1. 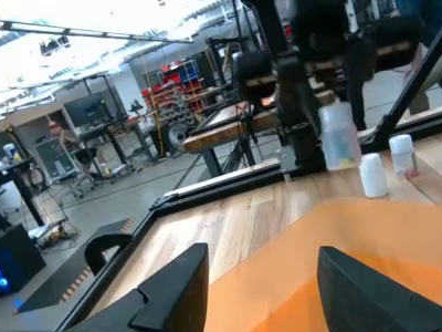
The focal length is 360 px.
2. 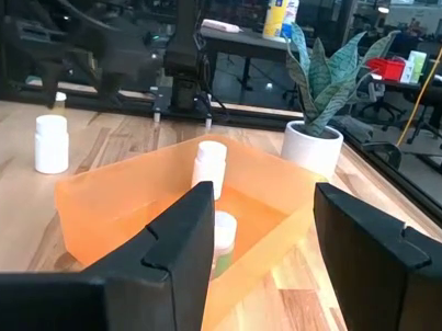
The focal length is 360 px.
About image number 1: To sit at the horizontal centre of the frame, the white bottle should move left.
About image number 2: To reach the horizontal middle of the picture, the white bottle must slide right.
